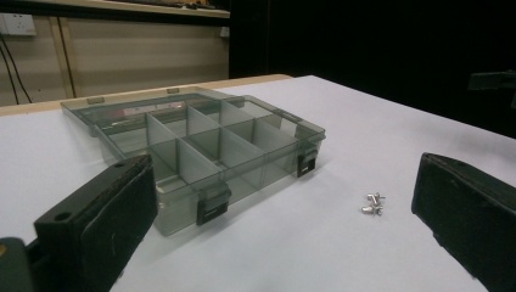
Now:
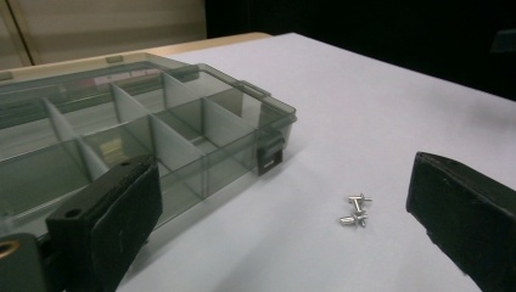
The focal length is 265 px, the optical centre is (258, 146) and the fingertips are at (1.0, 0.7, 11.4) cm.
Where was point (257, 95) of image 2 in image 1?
[293, 119]
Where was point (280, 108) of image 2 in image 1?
[312, 129]
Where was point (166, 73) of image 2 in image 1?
[223, 100]
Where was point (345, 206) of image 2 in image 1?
[365, 201]
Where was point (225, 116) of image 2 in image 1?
[272, 131]
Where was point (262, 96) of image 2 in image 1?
[297, 120]
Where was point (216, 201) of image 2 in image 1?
[267, 191]
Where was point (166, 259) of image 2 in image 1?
[237, 225]
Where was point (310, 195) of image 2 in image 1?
[337, 192]
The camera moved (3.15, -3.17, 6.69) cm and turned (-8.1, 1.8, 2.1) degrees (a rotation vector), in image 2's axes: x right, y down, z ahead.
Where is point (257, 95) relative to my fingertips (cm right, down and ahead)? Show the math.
Match in image 1: (293, 119)
Lens distortion: small
Corrected for the turn = (293, 119) rotated by (8.1, -1.8, -2.1) degrees = (284, 79)
Disparity in x = 284 - 257 = 27 px
Pixels from centre = 284 - 258 = 26 px
Depth = (focal length * move right - pixels from centre * move ahead) / disparity = (265 * 3.15 - 26 * 6.69) / 27 = (834.75 - 173.94) / 27 = 660.81 / 27 = 24.5 cm
Right of the camera = (x - centre x) * depth / focal length = (257 - 258) * 24.5 / 265 = -0.1 cm
Down from the camera = (y - centre y) * depth / focal length = (95 - 146) * 24.5 / 265 = -4.7 cm
Offset = (right, down, depth) - fingertips = (-0.1, -4.7, 24.5) - (1.0, 0.7, 11.4) = (-1.1, -5.4, 13.1) cm
Would closing now pinch that exact spot? no
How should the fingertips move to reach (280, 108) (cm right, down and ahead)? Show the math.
Match in image 1: (312, 129)
Lens distortion: small
Corrected for the turn = (312, 129) rotated by (8.1, -1.8, -2.1) degrees = (303, 89)
Disparity in x = 303 - 280 = 23 px
Pixels from centre = 303 - 258 = 45 px
Depth = (focal length * move right - pixels from centre * move ahead) / disparity = (265 * 3.15 - 45 * 6.69) / 23 = (834.75 - 301.05) / 23 = 533.7 / 23 = 23.2 cm
Right of the camera = (x - centre x) * depth / focal length = (280 - 258) * 23.2 / 265 = 1.9 cm
Down from the camera = (y - centre y) * depth / focal length = (108 - 146) * 23.2 / 265 = -3.3 cm
Offset = (right, down, depth) - fingertips = (1.9, -3.3, 23.2) - (1.0, 0.7, 11.4) = (0.9, -4.0, 11.8) cm
Would closing now pinch that exact spot? no
